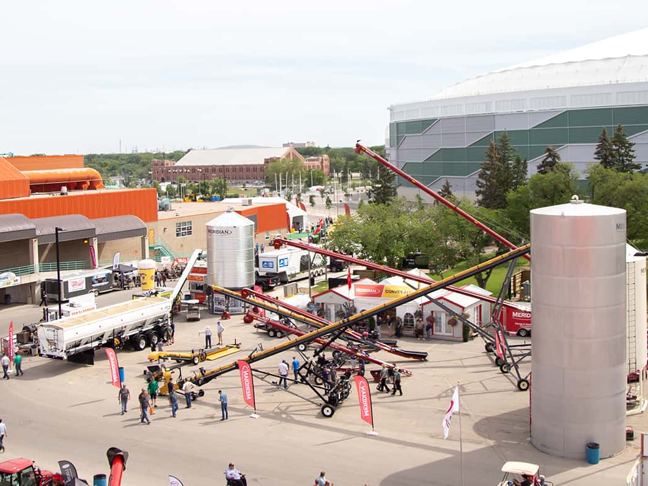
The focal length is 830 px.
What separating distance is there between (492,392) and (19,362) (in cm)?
1899

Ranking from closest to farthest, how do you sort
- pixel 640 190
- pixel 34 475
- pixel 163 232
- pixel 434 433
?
pixel 34 475
pixel 434 433
pixel 640 190
pixel 163 232

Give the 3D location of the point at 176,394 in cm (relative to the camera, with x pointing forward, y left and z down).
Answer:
(3023, 532, 549)

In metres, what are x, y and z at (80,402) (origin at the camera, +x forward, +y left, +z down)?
(30.08, 8.70, 5.70)

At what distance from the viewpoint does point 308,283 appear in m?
55.7

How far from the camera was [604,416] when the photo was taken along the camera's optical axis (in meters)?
22.3

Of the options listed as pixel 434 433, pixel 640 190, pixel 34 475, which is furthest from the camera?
pixel 640 190

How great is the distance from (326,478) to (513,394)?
32.8 ft

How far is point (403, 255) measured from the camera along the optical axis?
51.9 meters

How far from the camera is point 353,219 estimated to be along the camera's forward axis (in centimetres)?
5740

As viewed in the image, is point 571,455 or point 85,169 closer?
point 571,455

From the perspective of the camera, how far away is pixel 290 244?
3799cm

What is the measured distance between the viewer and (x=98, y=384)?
32501 millimetres

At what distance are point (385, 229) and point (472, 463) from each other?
31636 millimetres

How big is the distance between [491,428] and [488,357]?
30.7 ft

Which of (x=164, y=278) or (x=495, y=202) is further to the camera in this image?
(x=495, y=202)

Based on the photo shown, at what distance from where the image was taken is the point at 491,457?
75.4 ft

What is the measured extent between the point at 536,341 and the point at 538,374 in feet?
2.98

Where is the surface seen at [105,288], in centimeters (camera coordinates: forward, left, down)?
(5285, 1373, 285)

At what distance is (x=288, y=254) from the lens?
55.6 metres

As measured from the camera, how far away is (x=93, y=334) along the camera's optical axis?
115 ft

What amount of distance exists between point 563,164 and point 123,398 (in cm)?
4201

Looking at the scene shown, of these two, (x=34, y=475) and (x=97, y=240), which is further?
(x=97, y=240)
